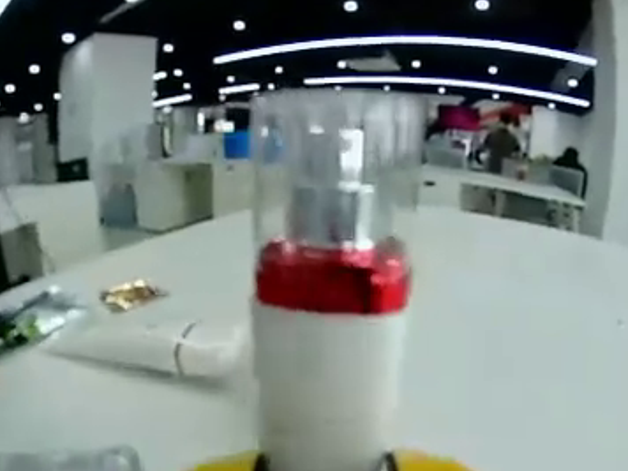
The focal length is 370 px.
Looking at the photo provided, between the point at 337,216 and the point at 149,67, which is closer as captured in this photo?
the point at 337,216

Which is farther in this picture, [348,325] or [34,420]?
[34,420]

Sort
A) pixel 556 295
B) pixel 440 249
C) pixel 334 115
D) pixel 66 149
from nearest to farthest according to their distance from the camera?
pixel 334 115, pixel 556 295, pixel 440 249, pixel 66 149

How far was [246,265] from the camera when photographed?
48.5 centimetres

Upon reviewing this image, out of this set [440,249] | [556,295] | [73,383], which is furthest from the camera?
[440,249]

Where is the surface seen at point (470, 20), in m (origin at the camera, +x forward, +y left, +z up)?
(3.763, -1.868, 2.772)

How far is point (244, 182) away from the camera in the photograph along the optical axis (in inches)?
116.06

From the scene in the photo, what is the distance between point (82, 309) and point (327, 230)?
1.252 feet

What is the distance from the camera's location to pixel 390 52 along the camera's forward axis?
16.682 feet

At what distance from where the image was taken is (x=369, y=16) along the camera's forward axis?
421.5 cm

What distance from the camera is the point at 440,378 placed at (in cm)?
24.5

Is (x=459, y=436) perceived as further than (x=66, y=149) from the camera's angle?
No

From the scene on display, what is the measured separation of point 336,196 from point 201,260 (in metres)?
0.47

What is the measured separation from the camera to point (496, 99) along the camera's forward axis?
4.70 m

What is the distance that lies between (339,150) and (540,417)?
23.5cm

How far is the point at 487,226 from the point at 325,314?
0.81m

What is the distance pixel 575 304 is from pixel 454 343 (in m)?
0.22

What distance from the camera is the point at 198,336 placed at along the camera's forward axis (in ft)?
0.81

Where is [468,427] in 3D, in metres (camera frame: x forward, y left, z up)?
(0.192, -0.096, -0.116)

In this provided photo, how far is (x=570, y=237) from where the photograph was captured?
0.75 metres

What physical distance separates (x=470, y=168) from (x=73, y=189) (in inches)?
139.85

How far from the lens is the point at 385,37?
4.53m

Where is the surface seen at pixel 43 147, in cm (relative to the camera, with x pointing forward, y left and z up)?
(368.1, 339.7, 126.3)
